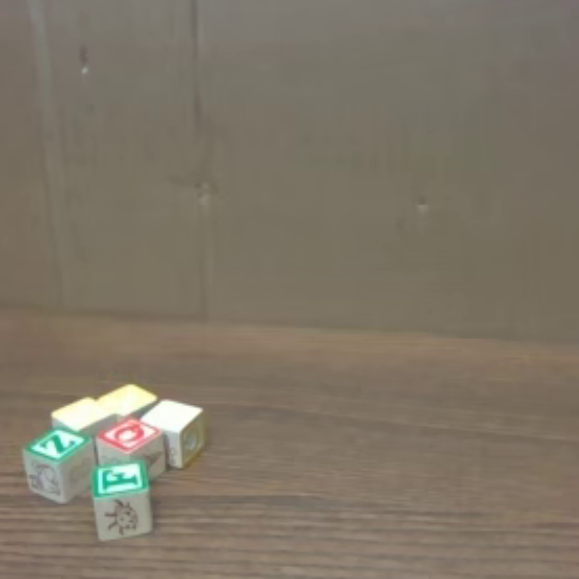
- I'm wondering whether the white block located at (59, 454) is less wide than 2 centimeters.
- no
- Let me know the depth of the white block located at (59, 454). A rough figure will do.
- approx. 40 centimeters
